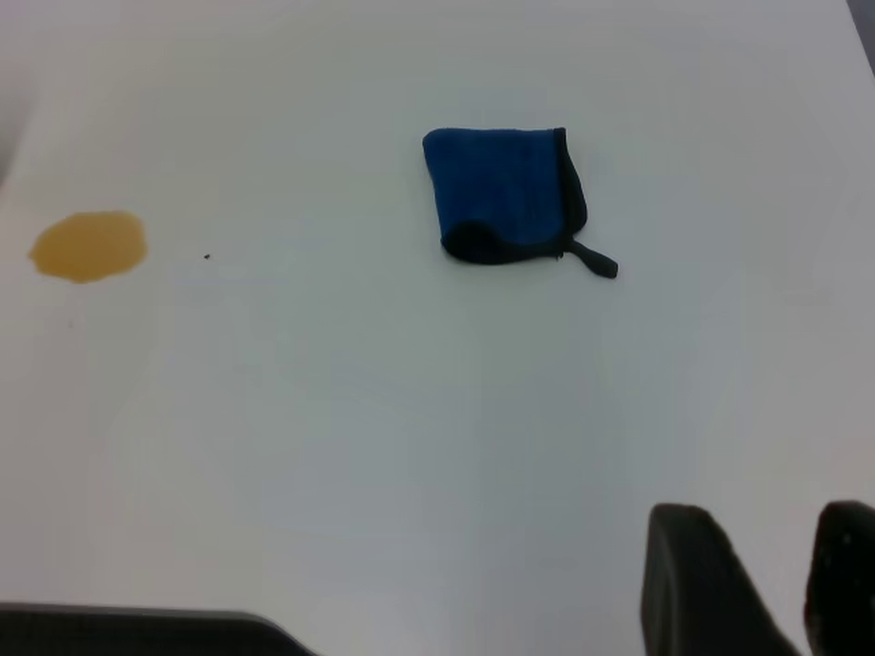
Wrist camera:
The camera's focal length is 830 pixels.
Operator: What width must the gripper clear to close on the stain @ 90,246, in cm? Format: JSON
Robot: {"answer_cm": 7.9}
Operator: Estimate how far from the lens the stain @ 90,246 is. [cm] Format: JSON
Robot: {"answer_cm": 59.7}
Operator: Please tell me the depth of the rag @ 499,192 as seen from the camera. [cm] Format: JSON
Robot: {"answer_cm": 60.5}
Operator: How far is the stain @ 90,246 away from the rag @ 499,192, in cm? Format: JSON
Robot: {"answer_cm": 29.5}
